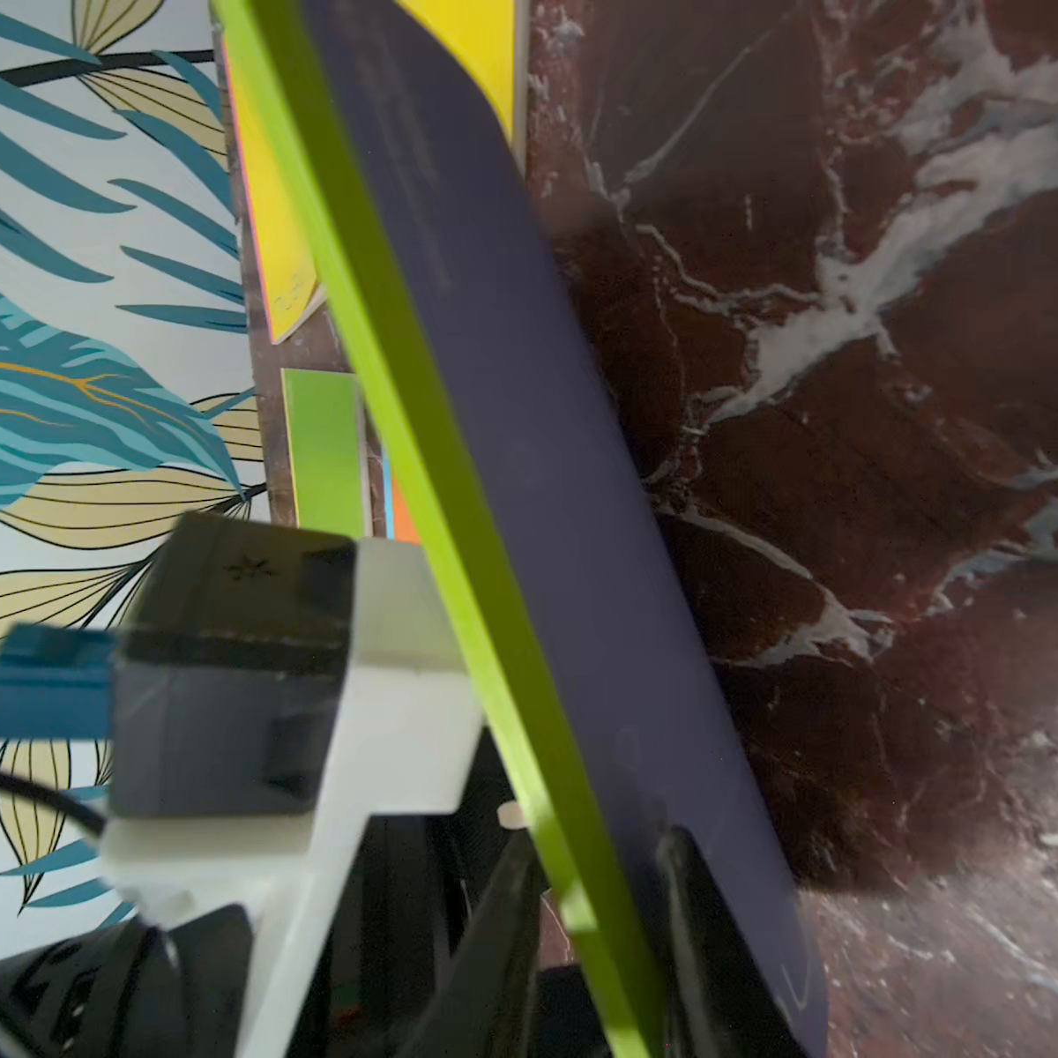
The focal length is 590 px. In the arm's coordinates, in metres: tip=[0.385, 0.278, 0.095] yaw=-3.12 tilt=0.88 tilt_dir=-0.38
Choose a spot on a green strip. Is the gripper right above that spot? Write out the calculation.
Green strip: at (324, 409)
Spot straight below the gripper: (843, 701)
Offset right in the picture ~ -0.359 m
Offset up in the picture ~ 0.069 m
Picture right, in the arm's axes = (cos(yaw), sin(yaw)) = (cos(-3.12), sin(-3.12)) = (-1.000, -0.022)
Picture up, in the arm's axes = (-sin(yaw), cos(yaw)) = (0.022, -1.000)
Move = offset right * picture right + offset up * picture up = -0.359 * (-1.000, -0.022) + 0.069 * (0.022, -1.000) = (0.361, -0.061) m
Goal = tip + move = (0.385, 0.278) + (0.361, -0.061) = (0.746, 0.217) m
Length of the move = sqrt(0.361**2 + (-0.061)**2) = 0.366 m
Lined up (within 0.02 m)? 0.366 >= 0.02, so no
